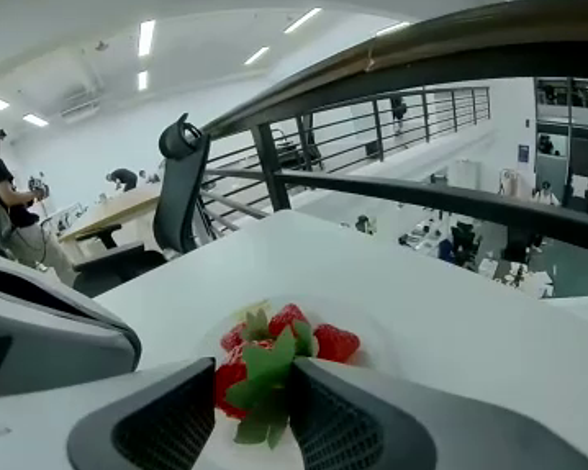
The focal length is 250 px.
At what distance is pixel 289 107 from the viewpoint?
0.515 m

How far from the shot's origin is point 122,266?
2.282ft

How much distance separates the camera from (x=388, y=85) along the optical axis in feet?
1.055

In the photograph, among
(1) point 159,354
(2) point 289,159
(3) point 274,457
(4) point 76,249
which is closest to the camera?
(3) point 274,457

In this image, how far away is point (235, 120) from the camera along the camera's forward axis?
2.445 feet

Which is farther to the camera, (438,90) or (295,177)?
(438,90)

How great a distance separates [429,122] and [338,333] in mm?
5222

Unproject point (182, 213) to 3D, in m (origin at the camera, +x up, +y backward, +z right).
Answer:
(0.088, -0.925, -0.446)

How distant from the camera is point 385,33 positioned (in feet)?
0.934

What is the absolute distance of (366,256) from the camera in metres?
0.291

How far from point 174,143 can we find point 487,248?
19.232 ft

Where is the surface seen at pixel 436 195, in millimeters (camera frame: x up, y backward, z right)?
(60, -358, 219)

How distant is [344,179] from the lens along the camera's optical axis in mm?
514

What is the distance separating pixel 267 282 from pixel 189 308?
0.099 m

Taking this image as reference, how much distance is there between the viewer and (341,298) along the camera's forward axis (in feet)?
0.768

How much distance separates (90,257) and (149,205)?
65.7cm

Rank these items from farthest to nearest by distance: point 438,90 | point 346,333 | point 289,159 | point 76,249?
point 438,90 → point 289,159 → point 76,249 → point 346,333

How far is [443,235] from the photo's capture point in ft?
16.440

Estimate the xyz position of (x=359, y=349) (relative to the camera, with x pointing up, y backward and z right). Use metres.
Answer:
(-0.083, -0.171, 0.050)

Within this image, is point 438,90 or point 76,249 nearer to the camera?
point 76,249

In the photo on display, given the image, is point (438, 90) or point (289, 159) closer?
point (289, 159)

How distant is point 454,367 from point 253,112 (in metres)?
0.688
